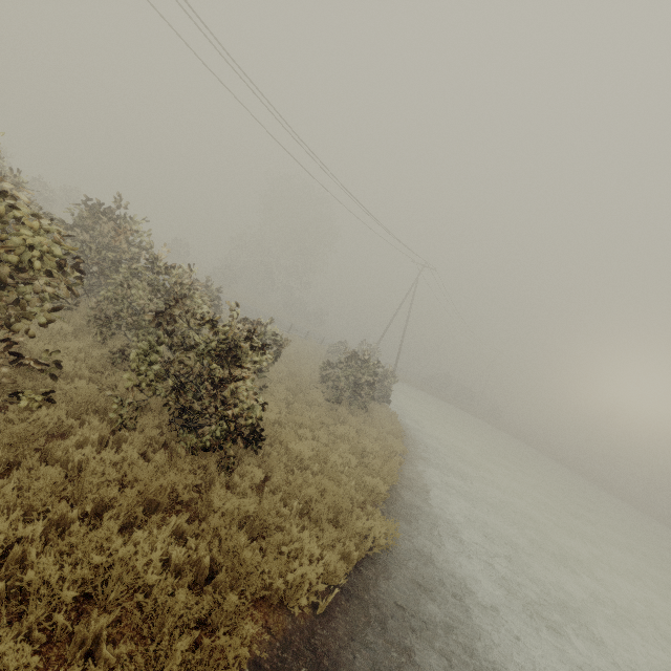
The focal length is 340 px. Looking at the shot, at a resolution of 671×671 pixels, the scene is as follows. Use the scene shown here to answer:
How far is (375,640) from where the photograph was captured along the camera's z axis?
194 inches

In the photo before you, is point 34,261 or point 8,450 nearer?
point 34,261

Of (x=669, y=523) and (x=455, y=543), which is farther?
(x=669, y=523)

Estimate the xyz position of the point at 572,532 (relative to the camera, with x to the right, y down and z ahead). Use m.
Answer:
(12.10, 10.02, 17.09)

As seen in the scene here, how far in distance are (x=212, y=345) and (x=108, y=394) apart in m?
2.61

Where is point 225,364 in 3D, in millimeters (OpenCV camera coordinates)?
(-2119, 558, 6488)

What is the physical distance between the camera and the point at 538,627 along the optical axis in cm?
743

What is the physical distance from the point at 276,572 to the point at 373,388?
34.5 ft

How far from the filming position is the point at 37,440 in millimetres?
4816

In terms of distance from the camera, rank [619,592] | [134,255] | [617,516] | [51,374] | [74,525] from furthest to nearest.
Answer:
[617,516] → [619,592] → [134,255] → [51,374] → [74,525]

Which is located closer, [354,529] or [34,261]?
[34,261]

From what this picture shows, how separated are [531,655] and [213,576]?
6.39 metres

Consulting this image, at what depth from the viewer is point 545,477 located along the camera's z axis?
1163 inches

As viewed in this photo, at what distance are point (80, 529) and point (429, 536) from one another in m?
7.89

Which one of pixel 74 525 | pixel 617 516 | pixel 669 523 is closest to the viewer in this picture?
pixel 74 525

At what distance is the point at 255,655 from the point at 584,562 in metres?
15.4

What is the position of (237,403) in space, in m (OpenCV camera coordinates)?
(-1.96, 1.36, 6.72)

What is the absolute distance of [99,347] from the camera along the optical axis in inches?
343

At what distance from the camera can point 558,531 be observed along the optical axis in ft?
51.7

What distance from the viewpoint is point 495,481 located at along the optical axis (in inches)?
728
